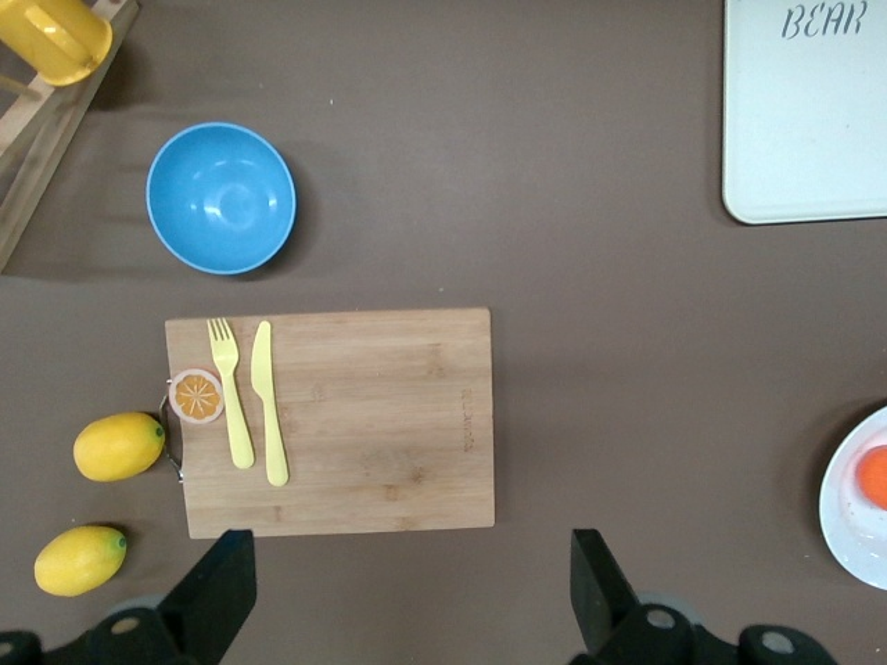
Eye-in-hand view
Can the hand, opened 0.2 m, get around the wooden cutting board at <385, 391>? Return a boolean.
False
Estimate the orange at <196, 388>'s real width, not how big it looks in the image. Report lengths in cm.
5.3 cm
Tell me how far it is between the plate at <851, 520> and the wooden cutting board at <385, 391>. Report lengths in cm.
53.3 cm
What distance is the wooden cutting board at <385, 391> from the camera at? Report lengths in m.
0.557 m
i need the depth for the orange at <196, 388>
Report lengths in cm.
54.8 cm
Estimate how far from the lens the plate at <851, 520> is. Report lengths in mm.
589 mm
